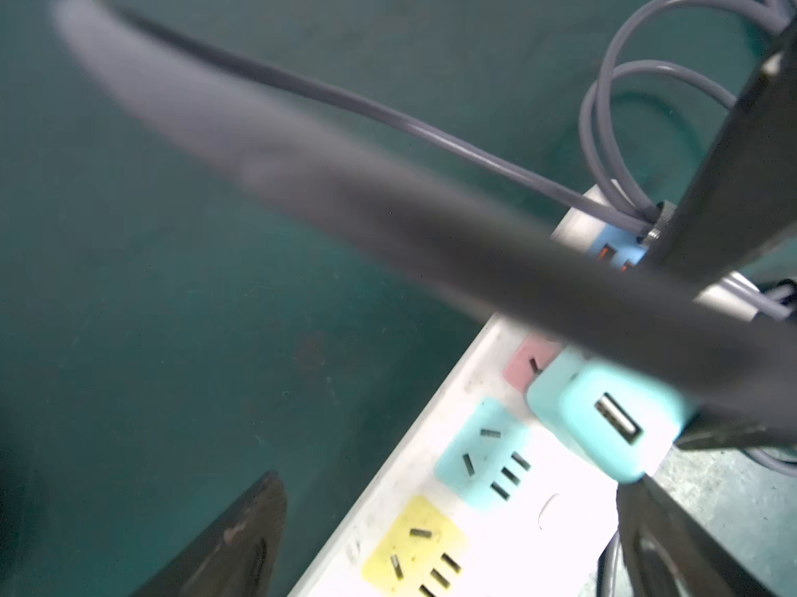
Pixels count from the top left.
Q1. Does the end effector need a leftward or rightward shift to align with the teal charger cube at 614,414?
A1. right

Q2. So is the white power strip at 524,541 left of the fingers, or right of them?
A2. right

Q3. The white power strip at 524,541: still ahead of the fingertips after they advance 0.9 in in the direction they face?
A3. no

